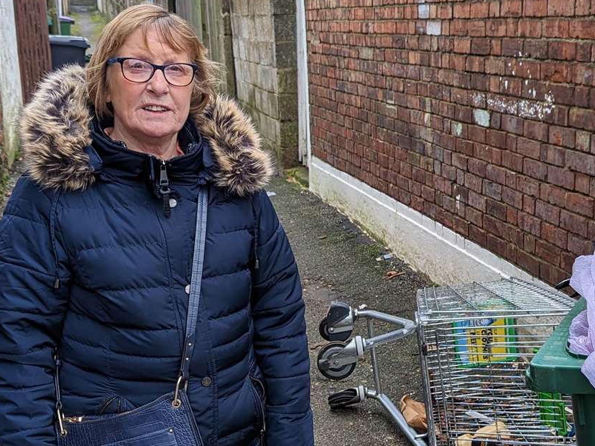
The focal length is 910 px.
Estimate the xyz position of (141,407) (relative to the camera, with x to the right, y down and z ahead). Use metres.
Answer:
(-0.33, 0.40, 1.97)

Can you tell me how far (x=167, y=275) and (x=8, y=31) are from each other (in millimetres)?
10536

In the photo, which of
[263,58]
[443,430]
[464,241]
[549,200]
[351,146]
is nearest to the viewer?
[443,430]

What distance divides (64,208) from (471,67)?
3.87m

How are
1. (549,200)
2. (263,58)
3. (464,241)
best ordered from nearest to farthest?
(549,200) → (464,241) → (263,58)

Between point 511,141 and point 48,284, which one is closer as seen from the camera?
point 48,284

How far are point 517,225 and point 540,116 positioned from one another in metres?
0.65

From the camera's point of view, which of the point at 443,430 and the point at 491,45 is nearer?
the point at 443,430

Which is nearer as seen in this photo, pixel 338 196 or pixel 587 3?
pixel 587 3

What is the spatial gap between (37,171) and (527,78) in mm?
3285

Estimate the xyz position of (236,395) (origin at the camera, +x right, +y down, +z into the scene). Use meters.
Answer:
(-0.14, 0.40, 2.09)

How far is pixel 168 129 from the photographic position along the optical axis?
6.76 feet

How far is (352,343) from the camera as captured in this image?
3535 mm

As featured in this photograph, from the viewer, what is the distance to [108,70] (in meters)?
2.11

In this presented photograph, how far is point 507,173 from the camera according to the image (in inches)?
197

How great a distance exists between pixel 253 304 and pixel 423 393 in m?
2.29

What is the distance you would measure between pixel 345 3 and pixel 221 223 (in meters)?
6.06

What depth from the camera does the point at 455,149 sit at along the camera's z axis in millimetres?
5710

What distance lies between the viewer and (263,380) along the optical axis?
7.30ft

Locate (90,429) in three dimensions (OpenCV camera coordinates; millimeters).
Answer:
(-435, 436, 1950)

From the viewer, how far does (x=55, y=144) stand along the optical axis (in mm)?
1964

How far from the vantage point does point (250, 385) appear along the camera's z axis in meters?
2.15

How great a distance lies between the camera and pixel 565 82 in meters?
4.29
